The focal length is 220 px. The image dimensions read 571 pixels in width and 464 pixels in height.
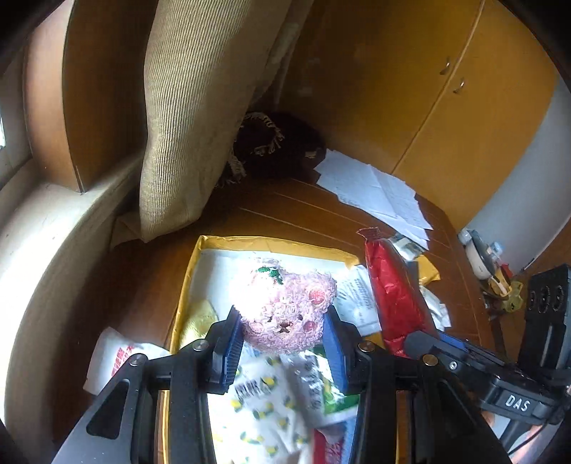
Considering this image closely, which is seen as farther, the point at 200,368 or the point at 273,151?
the point at 273,151

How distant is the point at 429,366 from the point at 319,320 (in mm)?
59

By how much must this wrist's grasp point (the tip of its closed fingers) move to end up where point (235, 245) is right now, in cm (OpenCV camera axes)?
(-4.9, -3.6, 10.1)

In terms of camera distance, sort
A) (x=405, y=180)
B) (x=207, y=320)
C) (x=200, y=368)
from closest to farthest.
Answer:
(x=200, y=368) → (x=207, y=320) → (x=405, y=180)

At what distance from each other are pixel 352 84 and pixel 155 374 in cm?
63.1

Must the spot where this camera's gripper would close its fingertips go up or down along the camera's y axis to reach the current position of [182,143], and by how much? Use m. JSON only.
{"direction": "up", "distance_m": 0.117}

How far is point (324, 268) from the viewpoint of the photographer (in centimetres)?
25.4

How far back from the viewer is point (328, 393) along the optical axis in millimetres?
137

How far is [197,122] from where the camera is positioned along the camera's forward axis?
14.6 centimetres

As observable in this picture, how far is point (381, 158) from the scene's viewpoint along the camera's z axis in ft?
1.868

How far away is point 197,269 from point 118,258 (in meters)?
0.103

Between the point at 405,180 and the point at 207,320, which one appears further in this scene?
the point at 405,180

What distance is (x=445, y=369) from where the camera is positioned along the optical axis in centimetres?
5.6

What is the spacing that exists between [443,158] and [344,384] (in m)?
0.728

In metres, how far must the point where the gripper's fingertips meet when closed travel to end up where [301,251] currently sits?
0.119

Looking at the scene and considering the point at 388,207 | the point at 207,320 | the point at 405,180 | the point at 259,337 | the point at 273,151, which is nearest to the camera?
the point at 259,337

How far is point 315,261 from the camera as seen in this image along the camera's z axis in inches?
9.98

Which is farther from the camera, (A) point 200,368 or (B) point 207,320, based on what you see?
(B) point 207,320

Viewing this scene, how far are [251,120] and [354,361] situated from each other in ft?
1.342

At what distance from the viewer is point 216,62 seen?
0.113 m

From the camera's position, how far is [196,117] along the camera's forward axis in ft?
0.463

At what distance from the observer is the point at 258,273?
0.109 m

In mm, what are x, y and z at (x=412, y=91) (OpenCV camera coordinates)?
(347, -408, 393)

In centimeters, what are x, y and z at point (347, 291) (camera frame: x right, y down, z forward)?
(6.9, 4.8, 21.7)

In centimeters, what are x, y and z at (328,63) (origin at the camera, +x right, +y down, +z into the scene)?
(11.8, -45.3, 39.4)

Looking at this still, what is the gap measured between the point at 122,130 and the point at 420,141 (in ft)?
2.257

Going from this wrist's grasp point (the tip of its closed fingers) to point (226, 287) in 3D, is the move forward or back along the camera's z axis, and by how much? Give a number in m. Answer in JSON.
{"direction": "forward", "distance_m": 0.096}
